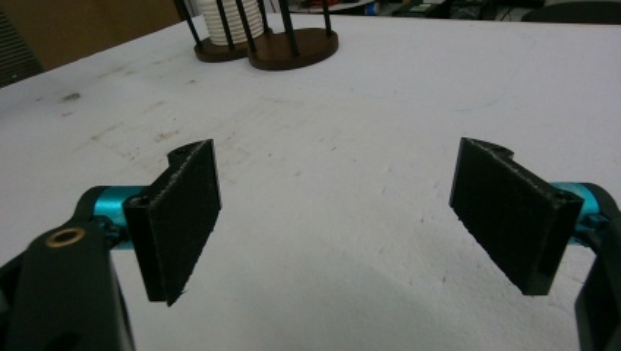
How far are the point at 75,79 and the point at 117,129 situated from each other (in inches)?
8.54

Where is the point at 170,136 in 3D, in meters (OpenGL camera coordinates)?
(-0.116, 0.032, -0.265)

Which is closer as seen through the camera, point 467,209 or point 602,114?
point 467,209

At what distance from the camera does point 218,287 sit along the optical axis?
0.483ft

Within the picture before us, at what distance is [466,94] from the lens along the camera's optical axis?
0.244 meters

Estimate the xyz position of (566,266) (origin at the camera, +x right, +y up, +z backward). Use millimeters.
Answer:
(103, -37, -127)

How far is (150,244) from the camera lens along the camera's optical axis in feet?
0.229

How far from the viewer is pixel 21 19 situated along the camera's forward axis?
1.248m

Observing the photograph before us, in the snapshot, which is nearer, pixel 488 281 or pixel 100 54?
pixel 488 281

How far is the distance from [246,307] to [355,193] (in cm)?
8.3

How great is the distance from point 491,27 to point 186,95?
33.3 cm

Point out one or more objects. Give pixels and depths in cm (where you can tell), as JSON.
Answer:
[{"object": "cup holder", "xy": [289, 44]}, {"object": "stained mat", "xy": [352, 125], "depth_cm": 23.6}]

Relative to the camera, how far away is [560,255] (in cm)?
7.1

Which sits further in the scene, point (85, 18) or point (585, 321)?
point (85, 18)

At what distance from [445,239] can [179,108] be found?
262 mm

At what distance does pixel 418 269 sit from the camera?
0.454 feet

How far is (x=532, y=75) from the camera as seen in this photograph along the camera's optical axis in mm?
250

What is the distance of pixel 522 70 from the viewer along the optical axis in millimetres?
258
